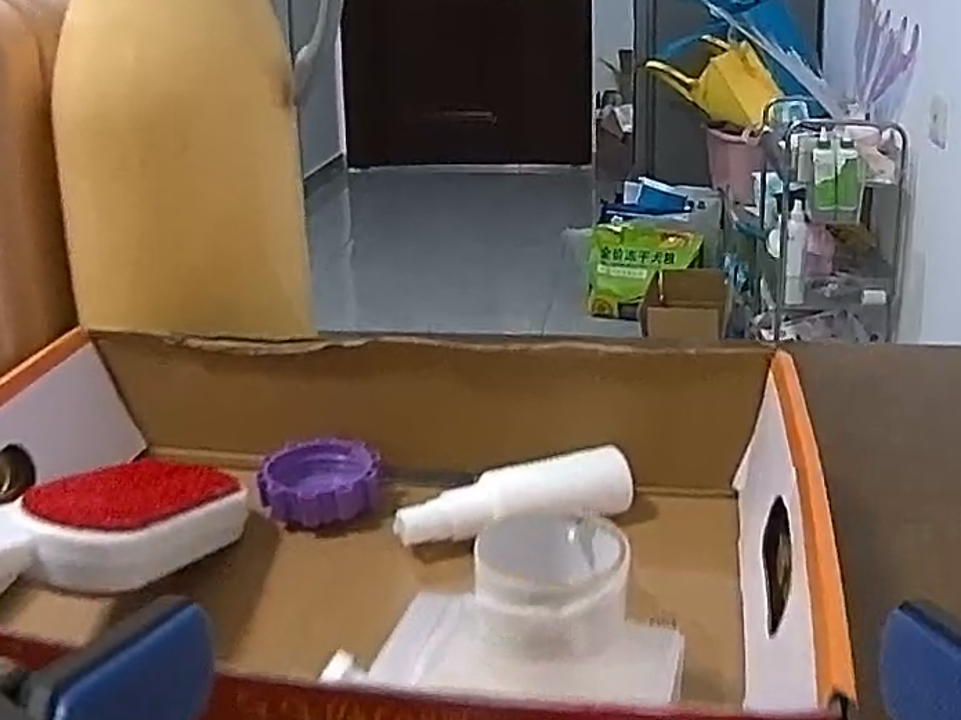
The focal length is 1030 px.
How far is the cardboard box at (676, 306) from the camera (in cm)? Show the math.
True span ≈ 18.9 cm
Edge pixels: (642, 306), (729, 306)
Span in the image = 729 - 642 = 87 px
Depth = focal length · true span / span in the image = 1030 · 18.9 / 87 = 223.8 cm
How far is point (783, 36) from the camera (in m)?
2.47
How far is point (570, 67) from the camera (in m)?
4.47
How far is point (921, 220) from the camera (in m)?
1.88
